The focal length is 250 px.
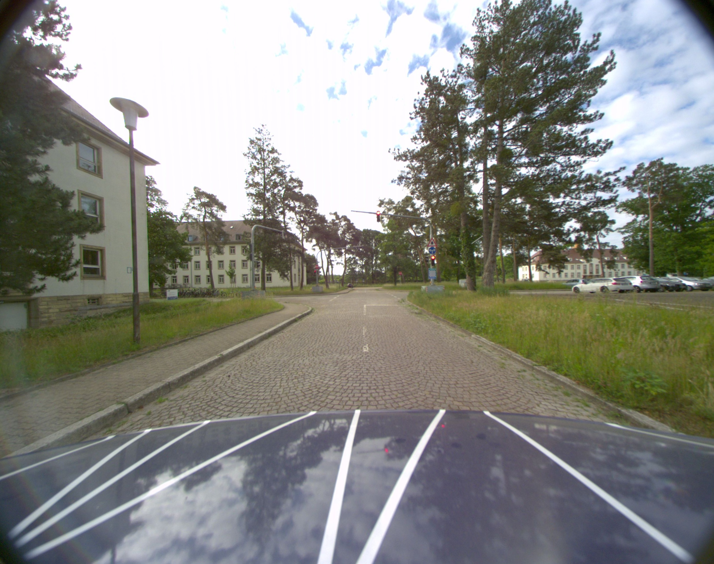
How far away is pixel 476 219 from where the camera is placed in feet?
75.8

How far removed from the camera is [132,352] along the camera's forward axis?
538 centimetres

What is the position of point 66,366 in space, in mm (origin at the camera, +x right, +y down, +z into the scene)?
(-5225, 1472, 4492)

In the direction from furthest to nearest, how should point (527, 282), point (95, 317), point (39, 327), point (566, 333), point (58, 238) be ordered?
point (527, 282) > point (95, 317) > point (39, 327) > point (58, 238) > point (566, 333)

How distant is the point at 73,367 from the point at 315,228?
35879 millimetres

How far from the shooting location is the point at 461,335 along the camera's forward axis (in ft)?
25.5

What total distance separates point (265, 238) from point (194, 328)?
27.6 m

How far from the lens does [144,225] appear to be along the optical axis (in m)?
20.5

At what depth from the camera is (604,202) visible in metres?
16.0

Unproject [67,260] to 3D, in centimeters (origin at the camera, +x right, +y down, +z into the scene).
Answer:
(-1046, -86, 902)

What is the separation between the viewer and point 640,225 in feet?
210

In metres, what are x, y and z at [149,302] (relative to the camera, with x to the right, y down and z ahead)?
(-17.25, 1.48, 20.72)

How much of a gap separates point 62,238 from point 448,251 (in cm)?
5094

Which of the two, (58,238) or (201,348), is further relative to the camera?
(58,238)

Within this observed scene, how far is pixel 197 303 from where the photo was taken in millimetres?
22155

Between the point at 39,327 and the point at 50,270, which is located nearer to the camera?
the point at 50,270

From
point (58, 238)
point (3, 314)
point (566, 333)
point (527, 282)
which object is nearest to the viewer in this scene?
point (566, 333)

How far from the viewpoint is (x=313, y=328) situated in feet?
31.0

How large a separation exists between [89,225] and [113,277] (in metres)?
14.6

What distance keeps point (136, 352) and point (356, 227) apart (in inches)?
2301

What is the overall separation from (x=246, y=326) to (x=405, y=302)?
12823 millimetres

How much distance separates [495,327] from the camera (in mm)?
6805
